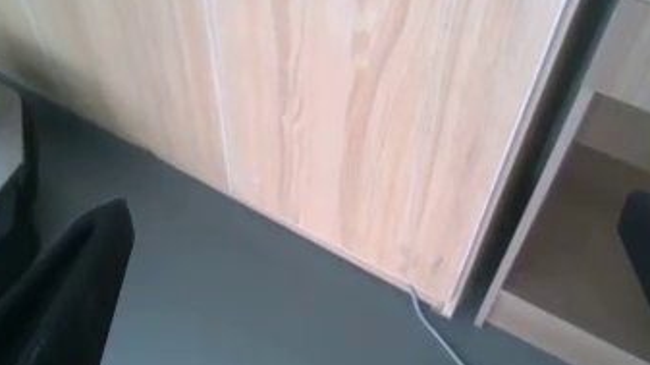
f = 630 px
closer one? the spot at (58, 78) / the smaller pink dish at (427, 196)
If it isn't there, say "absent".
absent
